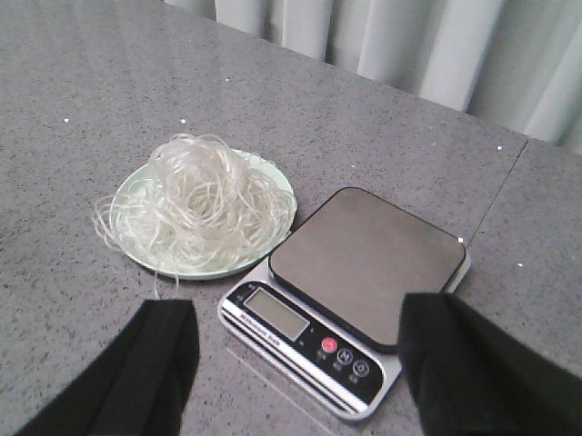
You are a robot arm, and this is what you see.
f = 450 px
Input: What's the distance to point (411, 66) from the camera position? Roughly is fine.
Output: 69cm
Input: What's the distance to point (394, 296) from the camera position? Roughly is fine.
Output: 37cm
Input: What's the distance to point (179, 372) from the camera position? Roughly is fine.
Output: 9cm
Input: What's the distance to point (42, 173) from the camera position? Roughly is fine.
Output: 51cm
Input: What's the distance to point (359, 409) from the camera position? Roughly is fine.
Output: 32cm
